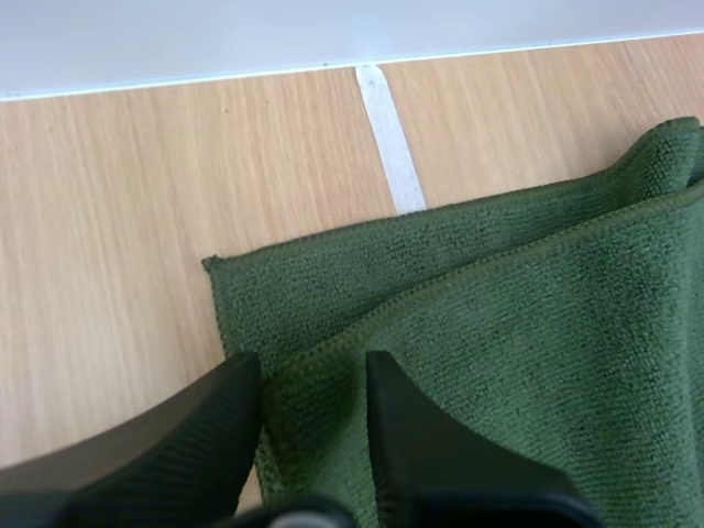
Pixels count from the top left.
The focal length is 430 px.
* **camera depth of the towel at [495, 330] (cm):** 15
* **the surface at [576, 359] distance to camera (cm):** 15
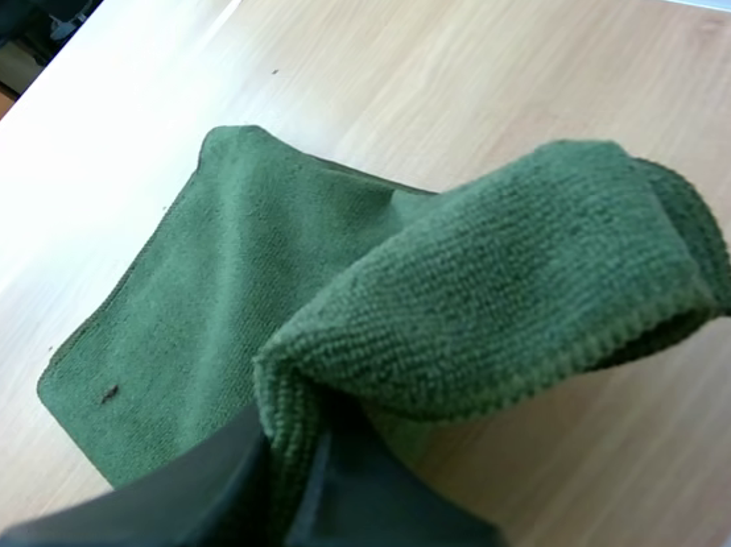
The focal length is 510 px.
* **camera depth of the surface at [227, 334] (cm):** 25
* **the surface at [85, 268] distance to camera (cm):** 36
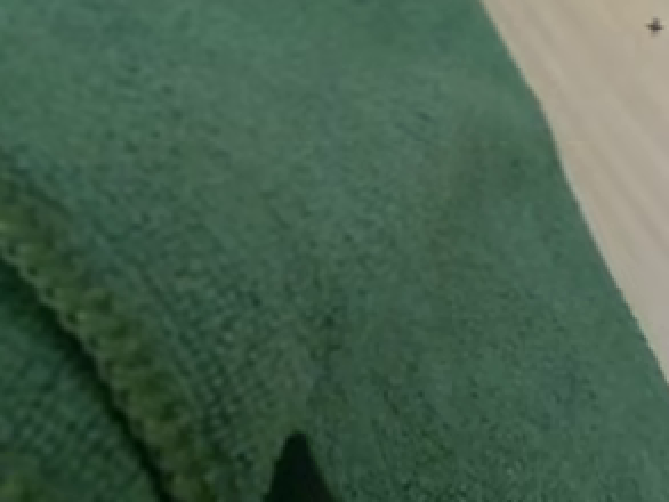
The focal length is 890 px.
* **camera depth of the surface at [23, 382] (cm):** 8
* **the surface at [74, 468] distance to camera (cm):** 8
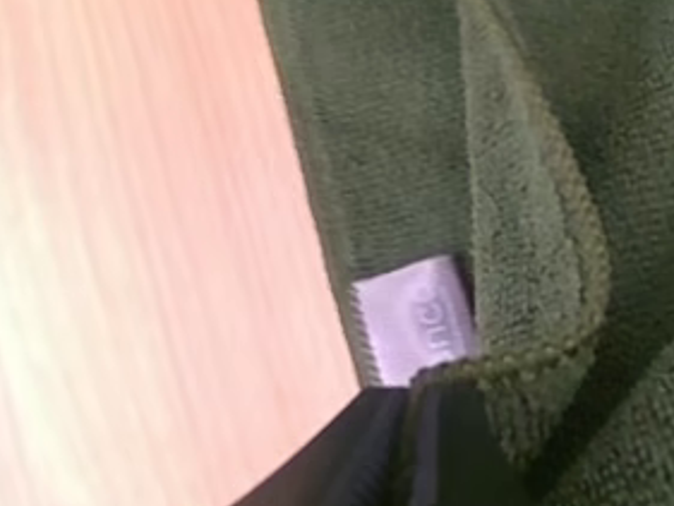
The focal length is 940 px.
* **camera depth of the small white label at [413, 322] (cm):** 23
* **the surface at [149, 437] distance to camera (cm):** 25
